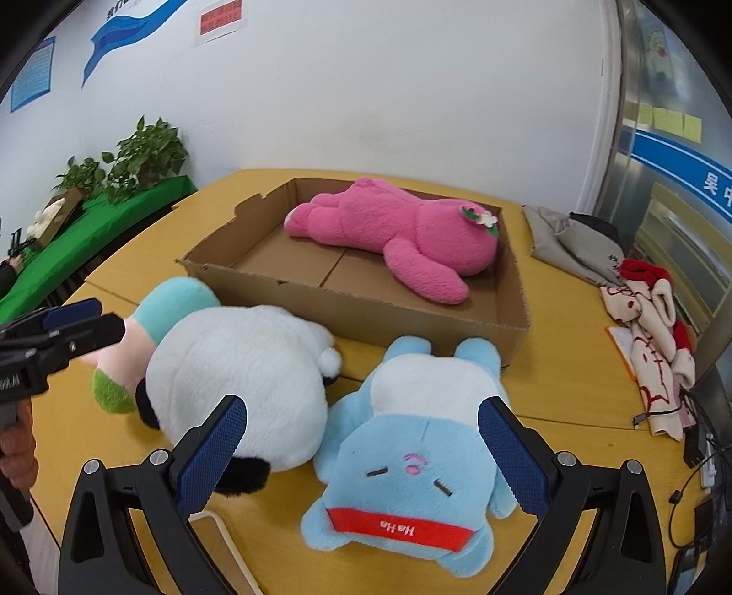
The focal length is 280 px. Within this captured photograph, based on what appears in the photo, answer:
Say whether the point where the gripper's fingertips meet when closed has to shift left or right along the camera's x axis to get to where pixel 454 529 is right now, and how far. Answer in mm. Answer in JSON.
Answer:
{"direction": "right", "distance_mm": 54}

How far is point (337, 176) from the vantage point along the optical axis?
2.826 feet

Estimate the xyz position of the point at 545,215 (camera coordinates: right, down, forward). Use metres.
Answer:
(0.527, -0.293, 0.652)

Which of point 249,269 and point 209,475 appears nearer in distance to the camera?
point 209,475

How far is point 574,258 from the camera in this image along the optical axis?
497 mm

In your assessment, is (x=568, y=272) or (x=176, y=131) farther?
(x=176, y=131)

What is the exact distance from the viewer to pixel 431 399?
185 mm

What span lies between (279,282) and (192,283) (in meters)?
0.099

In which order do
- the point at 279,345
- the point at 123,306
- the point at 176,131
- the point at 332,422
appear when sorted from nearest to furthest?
the point at 279,345
the point at 332,422
the point at 123,306
the point at 176,131

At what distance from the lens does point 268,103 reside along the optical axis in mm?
771

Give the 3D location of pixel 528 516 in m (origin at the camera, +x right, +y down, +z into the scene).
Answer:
(0.159, 0.192, 0.183)

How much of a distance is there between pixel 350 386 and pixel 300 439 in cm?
11.8

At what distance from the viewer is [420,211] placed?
1.322ft

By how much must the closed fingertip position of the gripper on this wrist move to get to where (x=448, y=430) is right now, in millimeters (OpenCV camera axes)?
(53, 36, 34)

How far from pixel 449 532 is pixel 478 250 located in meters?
0.349

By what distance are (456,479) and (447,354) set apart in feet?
0.578

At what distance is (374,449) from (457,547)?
0.091 metres

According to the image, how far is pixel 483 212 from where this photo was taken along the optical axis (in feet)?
1.149

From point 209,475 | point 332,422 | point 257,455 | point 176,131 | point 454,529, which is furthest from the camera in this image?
point 176,131

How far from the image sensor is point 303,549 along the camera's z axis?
0.563 feet

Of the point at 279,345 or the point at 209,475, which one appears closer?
the point at 209,475

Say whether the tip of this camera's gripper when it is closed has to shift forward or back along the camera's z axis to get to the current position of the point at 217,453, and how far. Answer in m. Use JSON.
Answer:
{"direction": "back", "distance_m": 0.050}

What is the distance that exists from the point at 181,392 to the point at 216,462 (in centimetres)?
10.7

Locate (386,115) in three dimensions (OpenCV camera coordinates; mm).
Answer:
(76, -647, 736)

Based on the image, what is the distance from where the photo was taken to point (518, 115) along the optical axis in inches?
23.72

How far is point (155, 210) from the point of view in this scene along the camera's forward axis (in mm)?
941

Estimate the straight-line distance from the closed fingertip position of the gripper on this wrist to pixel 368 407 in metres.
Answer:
0.091
